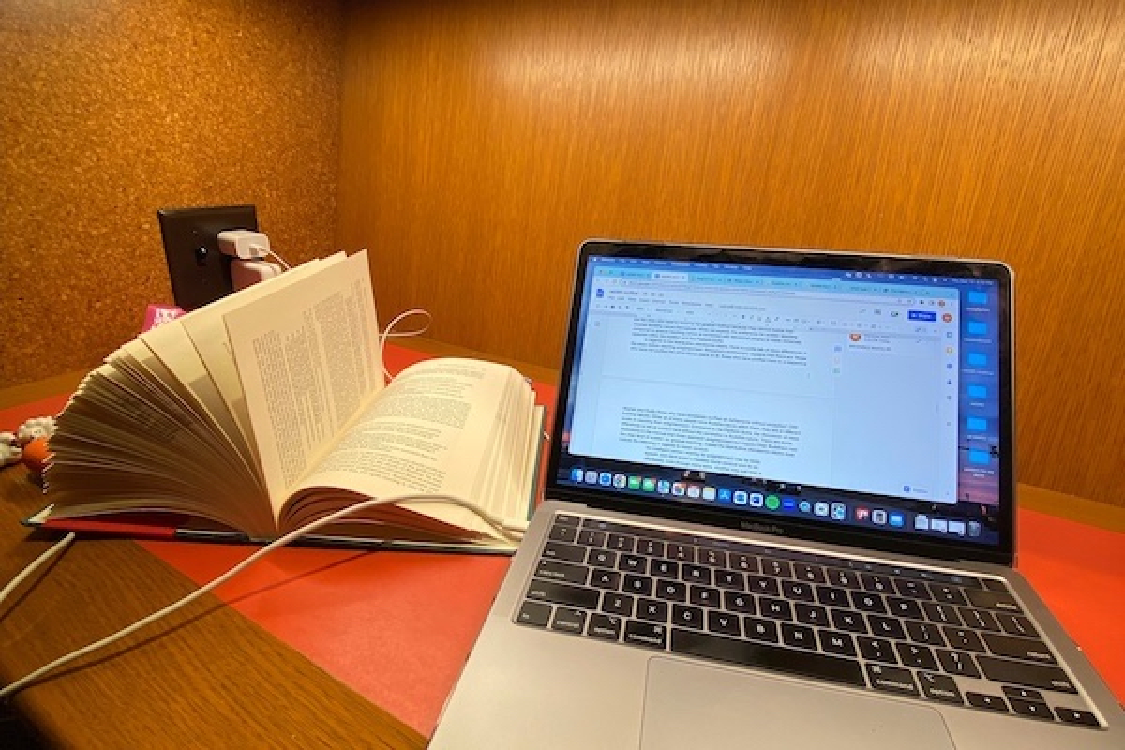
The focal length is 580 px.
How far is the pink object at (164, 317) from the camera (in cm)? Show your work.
Endpoints: (141, 330), (184, 311)
Real size ≈ 5.9 cm
Apparent size = √((184 - 141)² + (330 - 311)²) = 47 px
Depth = focal length × real size / apparent size = 580 × 5.9 / 47 = 72.8 cm
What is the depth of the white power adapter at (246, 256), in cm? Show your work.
Endpoints: (232, 229), (252, 285)
Real size ≈ 8.3 cm
Apparent size = √((252 - 232)² + (285 - 229)²) = 59 px
Depth = focal length × real size / apparent size = 580 × 8.3 / 59 = 81.6 cm
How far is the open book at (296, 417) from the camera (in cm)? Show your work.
Endpoints: (60, 414), (542, 433)
Real size ≈ 36.6 cm
Apparent size = √((542 - 60)² + (433 - 414)²) = 482 px
Depth = focal length × real size / apparent size = 580 × 36.6 / 482 = 44.0 cm
